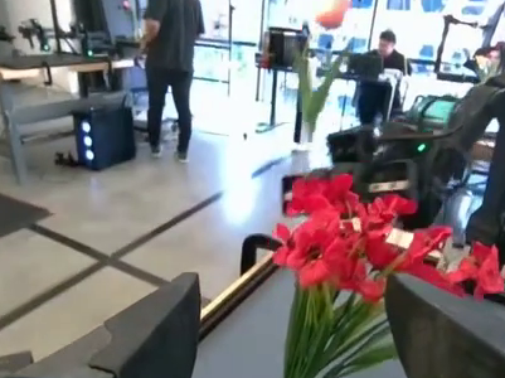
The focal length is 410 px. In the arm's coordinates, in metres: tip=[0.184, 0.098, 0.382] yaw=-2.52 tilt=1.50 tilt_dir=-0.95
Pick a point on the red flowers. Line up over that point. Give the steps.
Red flowers: pixel (353, 237)
Spot straight below the gripper: below the picture
Offset right in the picture ~ 0.058 m
Offset up in the picture ~ 0.155 m
Picture right, in the arm's axes = (cos(yaw), sin(yaw)) = (cos(-2.52), sin(-2.52)) = (-0.813, -0.582)
Picture up, in the arm's axes = (-sin(yaw), cos(yaw)) = (0.582, -0.813)
Move = offset right * picture right + offset up * picture up = 0.058 * (-0.813, -0.582) + 0.155 * (0.582, -0.813) = (0.043, -0.160) m
New position = tip + move = (0.184, 0.098) + (0.043, -0.160) = (0.227, -0.062) m
Distance to move = sqrt(0.043**2 + (-0.160)**2) = 0.166 m
Lined up to begin with (within 0.02 m)? 0.166 >= 0.02, so no
